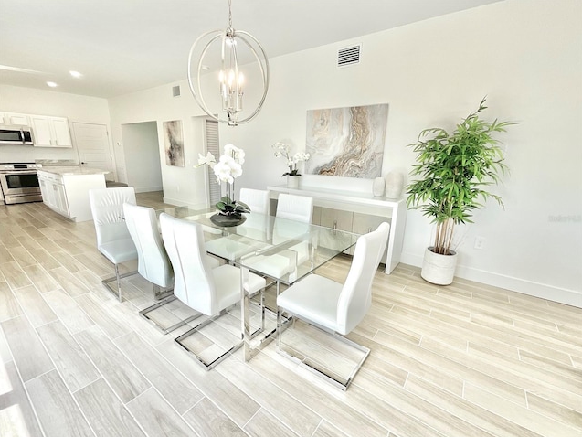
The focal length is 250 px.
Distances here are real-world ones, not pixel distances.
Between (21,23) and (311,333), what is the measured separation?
447 cm

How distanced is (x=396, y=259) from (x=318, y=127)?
6.70 feet

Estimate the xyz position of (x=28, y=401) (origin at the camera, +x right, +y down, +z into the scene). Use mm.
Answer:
(-1437, 1003, 1387)

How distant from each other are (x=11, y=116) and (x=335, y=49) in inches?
289

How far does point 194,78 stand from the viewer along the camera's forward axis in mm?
4955

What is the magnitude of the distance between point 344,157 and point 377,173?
1.62 ft

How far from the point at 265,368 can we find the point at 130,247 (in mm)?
1697

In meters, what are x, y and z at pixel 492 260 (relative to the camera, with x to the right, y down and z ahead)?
(2.15, 0.44, 2.72)

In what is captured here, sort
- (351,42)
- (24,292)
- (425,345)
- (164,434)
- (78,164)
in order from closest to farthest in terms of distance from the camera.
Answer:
1. (164,434)
2. (425,345)
3. (24,292)
4. (351,42)
5. (78,164)

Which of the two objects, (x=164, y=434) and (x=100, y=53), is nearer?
(x=164, y=434)

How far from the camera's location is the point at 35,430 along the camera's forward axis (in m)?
1.25

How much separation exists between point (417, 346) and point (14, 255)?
469 cm

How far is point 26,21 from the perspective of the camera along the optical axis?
277 cm

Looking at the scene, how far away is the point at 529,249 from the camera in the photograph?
2.53 m

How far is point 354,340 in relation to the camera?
6.27 feet

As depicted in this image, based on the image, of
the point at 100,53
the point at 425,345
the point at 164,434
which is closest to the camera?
the point at 164,434

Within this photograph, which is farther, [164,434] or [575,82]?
[575,82]

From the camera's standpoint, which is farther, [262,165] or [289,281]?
[262,165]

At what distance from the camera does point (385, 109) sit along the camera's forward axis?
3038 millimetres

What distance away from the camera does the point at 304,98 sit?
3641 millimetres

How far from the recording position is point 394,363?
1.71 metres

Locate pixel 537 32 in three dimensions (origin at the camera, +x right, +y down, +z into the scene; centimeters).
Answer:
(216, -163, 223)

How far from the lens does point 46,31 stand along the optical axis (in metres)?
3.01
